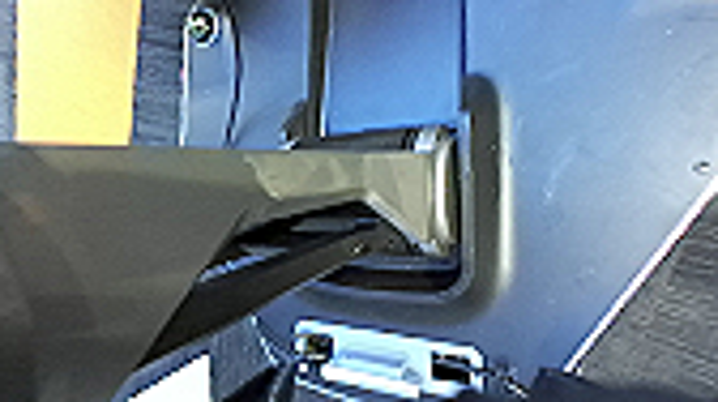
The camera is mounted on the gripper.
What is the direct line distance between point (403, 177) and point (485, 49) (centimetres)? Answer in JSON.
Answer: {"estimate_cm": 18.9}
Is it point (403, 177) or point (485, 49) that's closer to the camera? Answer in JSON.
Answer: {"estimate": "point (403, 177)"}
Range to point (395, 53) (centimetres)? Answer in JSON.
Answer: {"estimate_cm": 44.9}
Camera-to-point (613, 74) range (centimetres)? Answer in JSON.
Answer: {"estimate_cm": 32.6}
What's the depth of point (651, 173) in this frame (centimetres)? Answer in JSON.
Answer: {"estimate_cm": 31.4}
Quick one: depth of point (690, 70) (centimetres)? Answer in JSON.
Answer: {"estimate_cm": 30.3}
What's the depth to point (685, 100) (centimetres)? Answer in JSON.
Answer: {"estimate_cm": 30.4}
